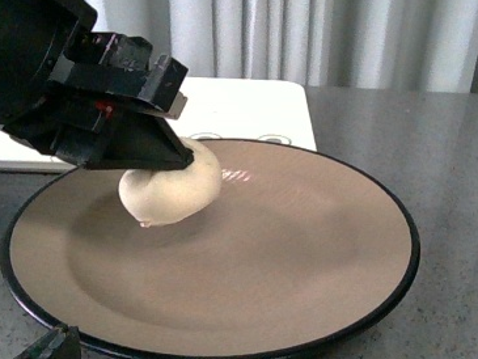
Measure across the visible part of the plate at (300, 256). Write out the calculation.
True size ≈ 21.1 cm
Edges: (1, 253), (418, 253)
Size in pixels = 418 − 1 = 417 px
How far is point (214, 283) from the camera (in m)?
0.296
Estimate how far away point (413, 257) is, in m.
0.261
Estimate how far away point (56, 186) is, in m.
0.324
